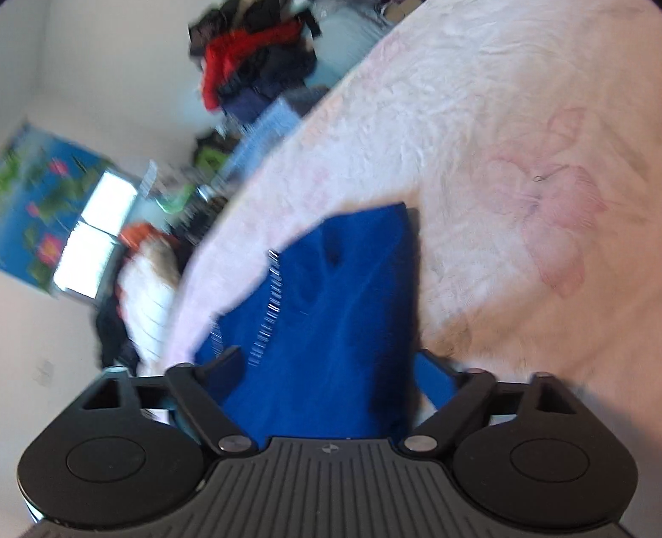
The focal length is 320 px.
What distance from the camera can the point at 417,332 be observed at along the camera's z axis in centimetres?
17.0

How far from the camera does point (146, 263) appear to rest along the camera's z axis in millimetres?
776

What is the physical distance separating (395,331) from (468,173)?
0.350ft

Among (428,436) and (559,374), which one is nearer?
(428,436)

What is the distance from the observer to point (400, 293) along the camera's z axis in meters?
0.176

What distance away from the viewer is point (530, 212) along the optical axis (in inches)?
5.36

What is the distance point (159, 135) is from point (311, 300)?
116.48 inches

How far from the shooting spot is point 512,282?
0.440ft

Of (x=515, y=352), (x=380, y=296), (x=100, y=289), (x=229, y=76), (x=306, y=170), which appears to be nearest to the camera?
(x=515, y=352)

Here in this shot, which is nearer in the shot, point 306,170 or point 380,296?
point 380,296

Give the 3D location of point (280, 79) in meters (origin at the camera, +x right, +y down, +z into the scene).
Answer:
(-0.235, -0.898, 1.290)

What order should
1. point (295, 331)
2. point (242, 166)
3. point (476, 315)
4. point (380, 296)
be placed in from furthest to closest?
point (242, 166) > point (295, 331) > point (380, 296) > point (476, 315)

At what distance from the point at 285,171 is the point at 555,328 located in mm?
417

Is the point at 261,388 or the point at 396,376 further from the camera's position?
the point at 261,388

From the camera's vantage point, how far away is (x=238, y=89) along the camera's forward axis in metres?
1.311

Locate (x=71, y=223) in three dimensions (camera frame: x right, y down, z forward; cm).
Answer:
(-193.9, -35.6, 174.8)

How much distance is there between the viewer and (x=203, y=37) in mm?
1231

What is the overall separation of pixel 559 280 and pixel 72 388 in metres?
2.414

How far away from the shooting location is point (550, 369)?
105mm

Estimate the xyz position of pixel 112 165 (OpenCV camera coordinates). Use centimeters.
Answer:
(-182.1, -87.8, 206.5)

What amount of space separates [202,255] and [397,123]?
57.5 centimetres

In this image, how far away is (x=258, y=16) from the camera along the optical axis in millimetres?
1186

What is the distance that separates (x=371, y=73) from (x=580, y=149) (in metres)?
0.297
